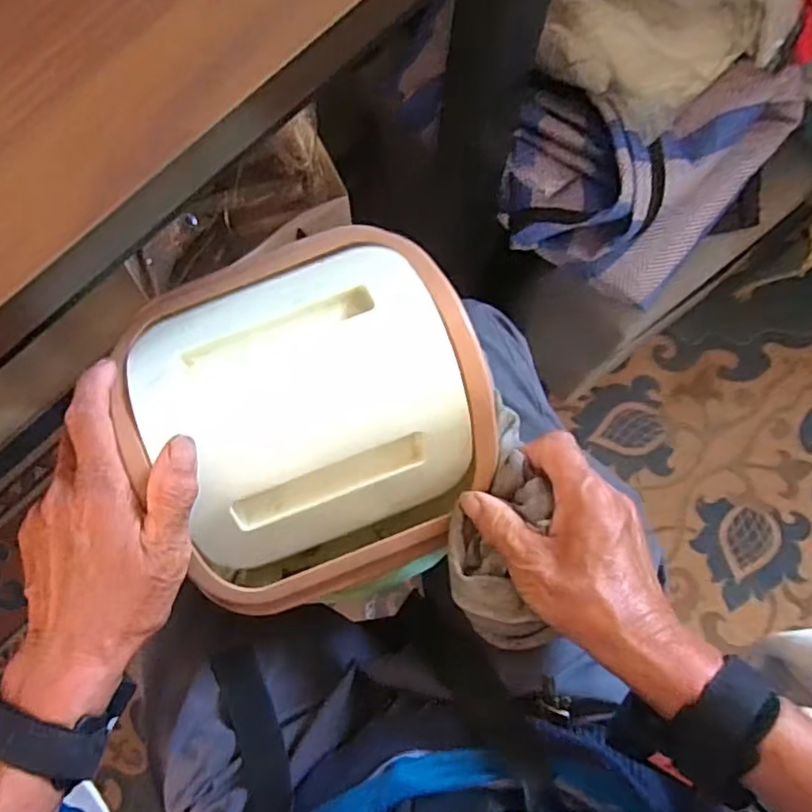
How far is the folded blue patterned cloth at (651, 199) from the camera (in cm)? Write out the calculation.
Edges: (517, 127), (798, 127)
Physical span: about 28.0 cm
Apparent span = 798 - 517 = 281 px
Focal length: about 630 px
Distance = focal length * physical span / apparent span = 630 * 28.0 / 281 = 62.8 cm
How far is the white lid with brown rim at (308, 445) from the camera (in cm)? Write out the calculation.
Edges: (129, 479), (484, 353)
Physical span: about 23.8 cm
Apparent span = sqrt((484 - 129)^2 + (479 - 353)^2) = 377 px
Distance = focal length * physical span / apparent span = 630 * 23.8 / 377 = 39.8 cm
